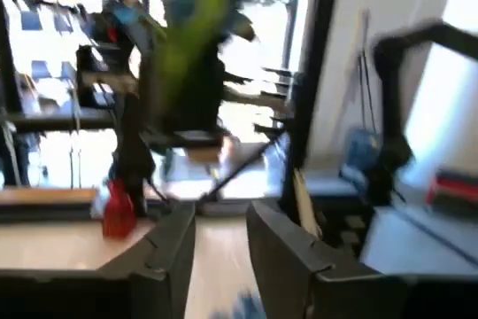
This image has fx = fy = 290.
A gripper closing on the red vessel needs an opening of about 60 millimetres.
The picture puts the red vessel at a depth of 548 millimetres.
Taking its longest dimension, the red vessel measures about 117 millimetres.
